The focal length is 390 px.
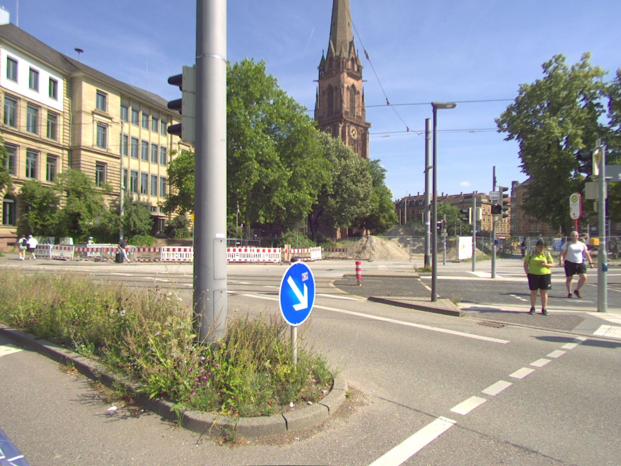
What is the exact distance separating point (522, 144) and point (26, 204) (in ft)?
172

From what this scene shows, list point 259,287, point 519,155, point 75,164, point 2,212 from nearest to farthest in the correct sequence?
point 259,287 → point 2,212 → point 75,164 → point 519,155

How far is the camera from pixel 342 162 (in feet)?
158

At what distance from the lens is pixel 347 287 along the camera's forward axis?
12991 millimetres

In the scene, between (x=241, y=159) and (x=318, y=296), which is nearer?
(x=318, y=296)

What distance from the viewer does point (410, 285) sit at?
557 inches

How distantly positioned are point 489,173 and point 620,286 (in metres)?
5.97

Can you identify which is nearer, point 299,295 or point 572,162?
point 299,295

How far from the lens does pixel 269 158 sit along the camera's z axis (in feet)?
126

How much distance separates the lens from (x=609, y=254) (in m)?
8.58

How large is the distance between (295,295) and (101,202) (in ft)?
108

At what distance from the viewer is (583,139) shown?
129 ft

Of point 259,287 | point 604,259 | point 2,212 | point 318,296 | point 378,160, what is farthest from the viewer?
point 378,160

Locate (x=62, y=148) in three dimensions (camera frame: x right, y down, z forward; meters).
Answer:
(-27.27, -8.98, 41.26)

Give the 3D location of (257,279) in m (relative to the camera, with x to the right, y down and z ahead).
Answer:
(-2.09, 1.80, 15.25)

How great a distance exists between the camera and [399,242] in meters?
43.4

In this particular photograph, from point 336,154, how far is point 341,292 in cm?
4522

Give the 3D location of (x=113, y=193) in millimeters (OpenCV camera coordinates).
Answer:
(-19945, -3884, 38146)

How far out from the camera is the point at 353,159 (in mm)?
54221

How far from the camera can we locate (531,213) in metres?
43.4

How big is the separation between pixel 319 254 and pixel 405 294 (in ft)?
68.2

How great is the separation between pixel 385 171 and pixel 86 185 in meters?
58.3

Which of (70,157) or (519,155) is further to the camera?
(519,155)
